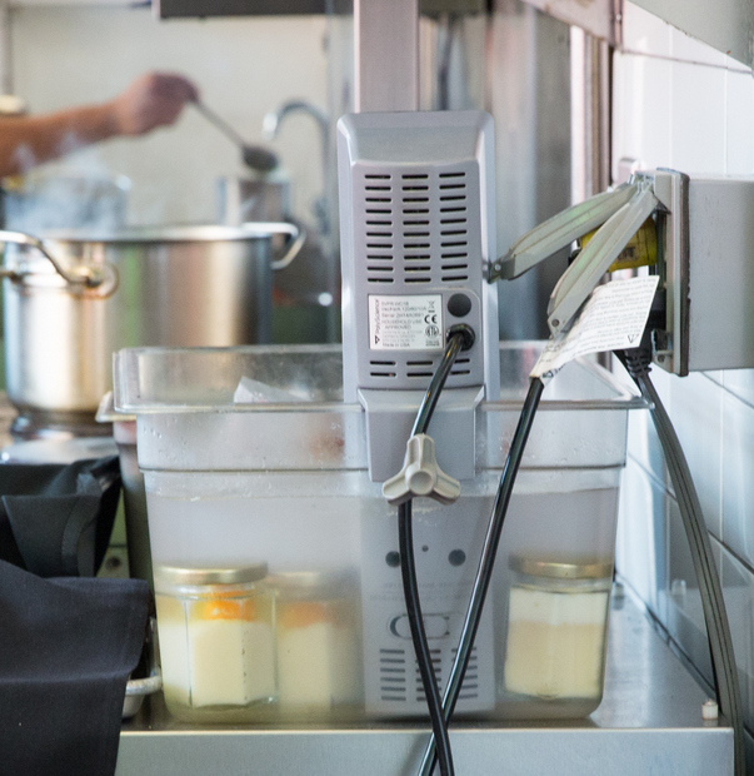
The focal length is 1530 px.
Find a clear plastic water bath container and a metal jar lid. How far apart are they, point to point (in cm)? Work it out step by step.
Clear plastic water bath container: at (340, 531), depth ≈ 94.2 cm
Metal jar lid: at (210, 575), depth ≈ 94.0 cm
Offset across the image ≈ 8.4 cm
Depth offset = 94.2 − 94.0 = 0.2 cm
Distance = √(offset across the image² + depth offset²) = √(8.4² + 0.2²) = 8.4 cm
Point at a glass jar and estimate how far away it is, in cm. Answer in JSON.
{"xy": [215, 641], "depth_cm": 94.5}
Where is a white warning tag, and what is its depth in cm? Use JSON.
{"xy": [603, 323], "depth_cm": 87.7}
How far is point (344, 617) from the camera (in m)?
0.95
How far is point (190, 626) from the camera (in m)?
0.95
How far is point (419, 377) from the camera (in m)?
0.91
